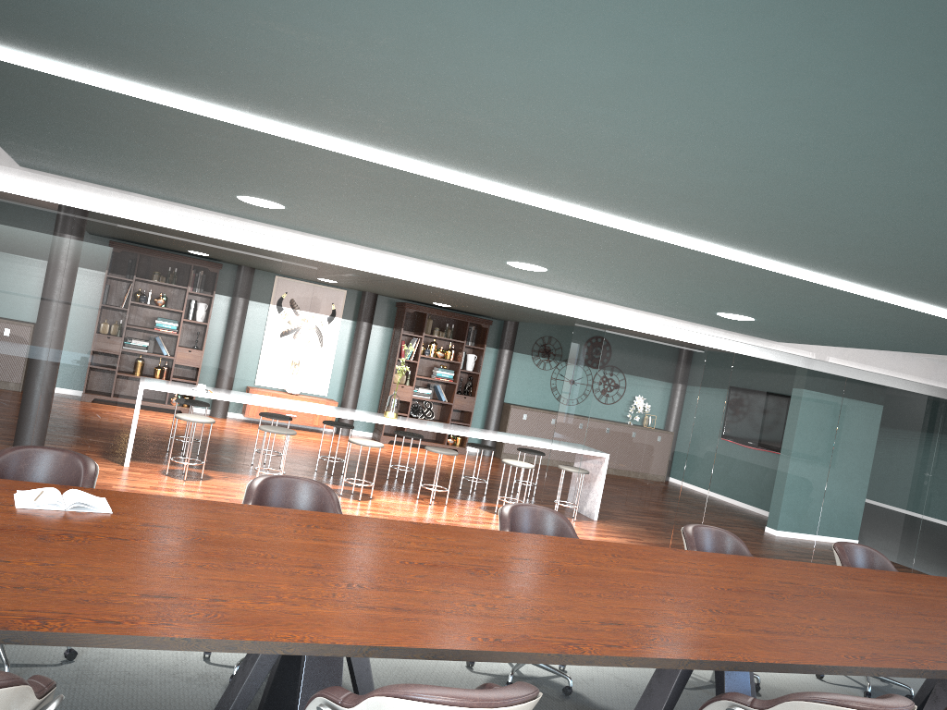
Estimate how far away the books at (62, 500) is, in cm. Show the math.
Edges: (13, 497), (107, 502)
True span ≈ 31.3 cm
Span in the image = sqrt((107 - 13)^2 + (502 - 497)^2) = 94 px
Focal length ≈ 820 px
Distance = focal length * true span / span in the image = 820 * 31.3 / 94 = 273.0 cm
